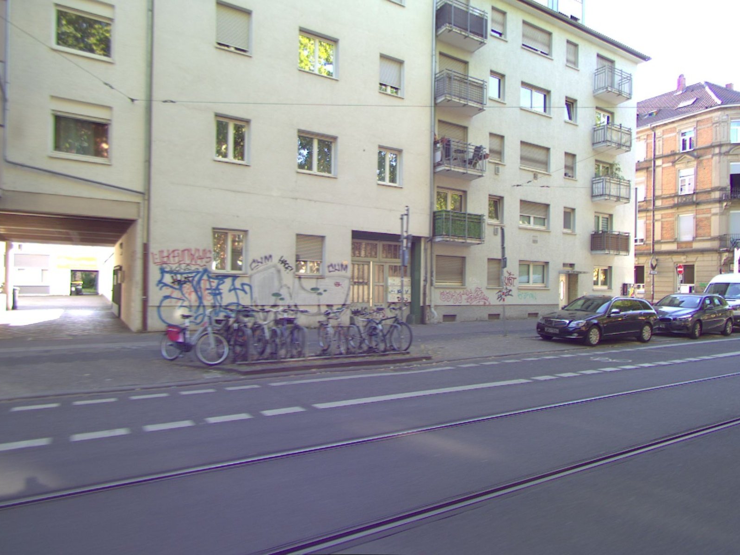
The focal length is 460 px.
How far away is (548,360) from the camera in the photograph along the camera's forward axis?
1013cm

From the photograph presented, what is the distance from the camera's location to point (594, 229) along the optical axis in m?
24.3

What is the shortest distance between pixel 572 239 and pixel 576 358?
598 inches

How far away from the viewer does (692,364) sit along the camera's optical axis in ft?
31.8

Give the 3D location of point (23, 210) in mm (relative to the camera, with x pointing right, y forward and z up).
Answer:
(-9916, 12642, 1836)

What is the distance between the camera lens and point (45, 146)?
38.6 ft

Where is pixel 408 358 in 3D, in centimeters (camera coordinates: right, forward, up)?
(85, 1031, -175)

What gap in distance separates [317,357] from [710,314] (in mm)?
16213

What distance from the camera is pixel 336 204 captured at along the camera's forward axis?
16.3 m

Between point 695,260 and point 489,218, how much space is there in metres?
26.1

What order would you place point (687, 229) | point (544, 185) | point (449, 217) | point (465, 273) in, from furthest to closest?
point (687, 229) → point (544, 185) → point (465, 273) → point (449, 217)

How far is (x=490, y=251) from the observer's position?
20756 millimetres

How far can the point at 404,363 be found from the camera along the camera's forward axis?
9738 mm

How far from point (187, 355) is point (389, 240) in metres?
10.6

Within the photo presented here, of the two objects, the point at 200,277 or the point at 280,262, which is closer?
the point at 200,277

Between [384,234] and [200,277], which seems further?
[384,234]

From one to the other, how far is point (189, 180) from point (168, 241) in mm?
1894

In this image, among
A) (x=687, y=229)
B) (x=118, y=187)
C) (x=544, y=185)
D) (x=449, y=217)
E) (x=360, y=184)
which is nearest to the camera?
(x=118, y=187)

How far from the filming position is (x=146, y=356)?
9047 millimetres

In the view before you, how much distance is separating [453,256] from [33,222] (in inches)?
627

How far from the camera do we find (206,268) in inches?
545

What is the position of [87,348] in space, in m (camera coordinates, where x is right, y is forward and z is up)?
(-6.04, 9.46, -1.45)

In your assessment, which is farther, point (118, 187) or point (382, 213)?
point (382, 213)
